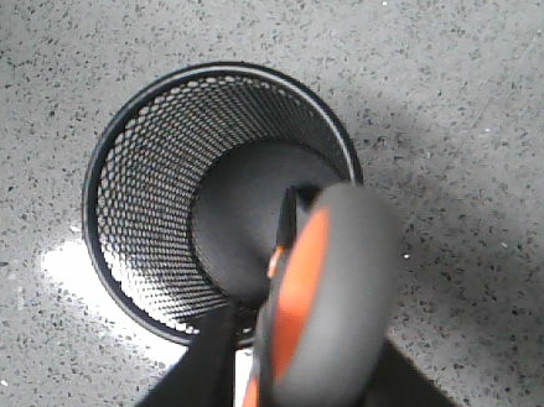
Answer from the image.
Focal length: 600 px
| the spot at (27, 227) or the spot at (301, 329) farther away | spot at (27, 227) |
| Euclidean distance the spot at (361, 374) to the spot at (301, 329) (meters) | 0.01 |
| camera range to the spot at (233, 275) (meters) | 0.28 |
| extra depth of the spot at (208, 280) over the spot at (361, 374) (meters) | 0.20 |
